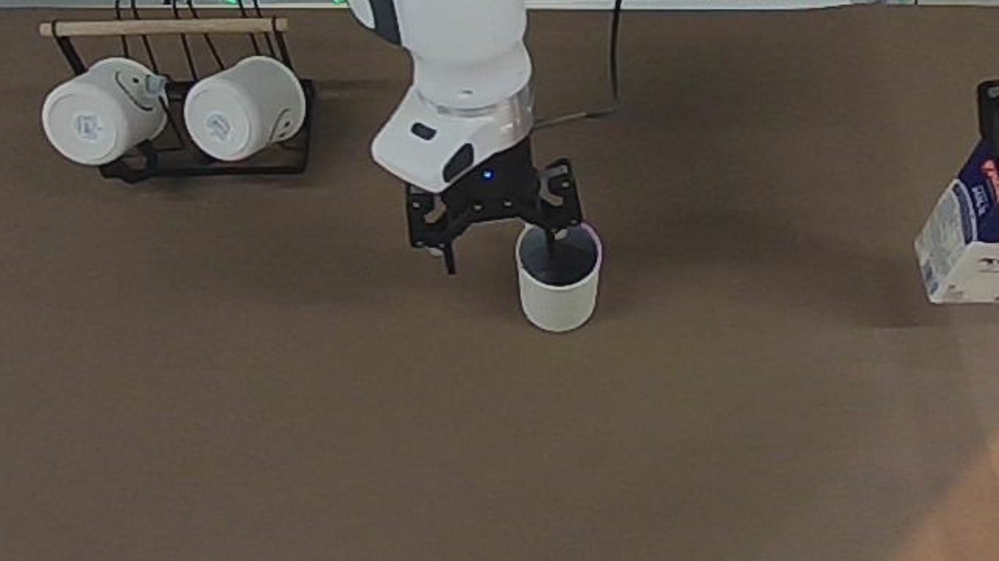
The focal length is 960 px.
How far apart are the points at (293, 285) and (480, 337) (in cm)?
20.7
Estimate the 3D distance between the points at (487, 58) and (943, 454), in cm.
58.6
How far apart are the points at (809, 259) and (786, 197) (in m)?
0.084
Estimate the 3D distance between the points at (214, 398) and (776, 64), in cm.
75.4
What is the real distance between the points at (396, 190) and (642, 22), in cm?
39.9
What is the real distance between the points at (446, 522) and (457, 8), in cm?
48.1
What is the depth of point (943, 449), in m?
0.907
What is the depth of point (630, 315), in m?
0.989
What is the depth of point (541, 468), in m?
0.893
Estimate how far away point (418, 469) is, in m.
0.887
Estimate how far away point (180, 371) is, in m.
0.941
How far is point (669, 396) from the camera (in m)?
0.938
